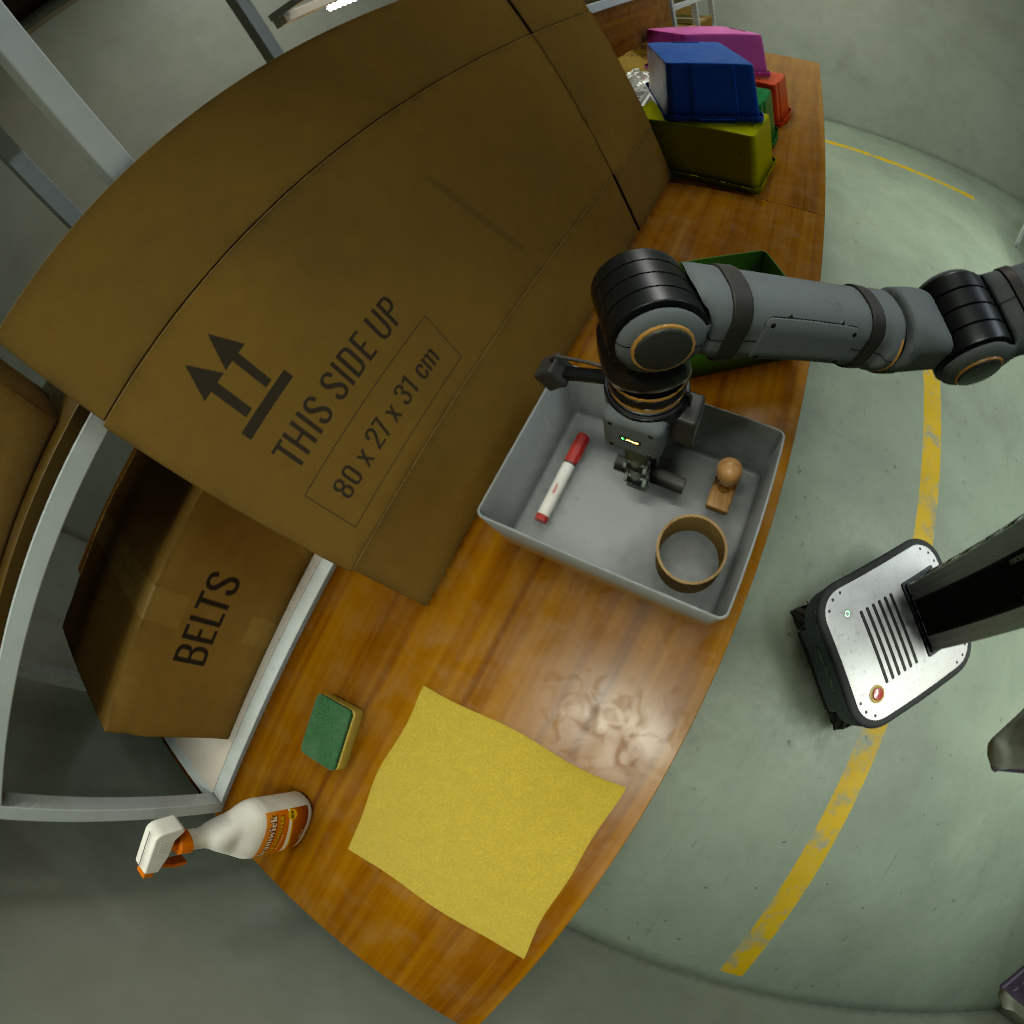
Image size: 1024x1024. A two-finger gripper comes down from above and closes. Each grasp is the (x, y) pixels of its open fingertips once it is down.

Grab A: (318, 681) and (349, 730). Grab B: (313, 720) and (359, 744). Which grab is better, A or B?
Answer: B

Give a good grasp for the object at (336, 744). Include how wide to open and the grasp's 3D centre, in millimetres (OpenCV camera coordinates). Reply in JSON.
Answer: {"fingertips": [[327, 692], [359, 743]], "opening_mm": 90, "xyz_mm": [-235, 286, 558]}

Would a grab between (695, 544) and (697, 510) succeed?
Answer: Yes

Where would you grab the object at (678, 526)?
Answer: [[689, 544], [692, 508]]

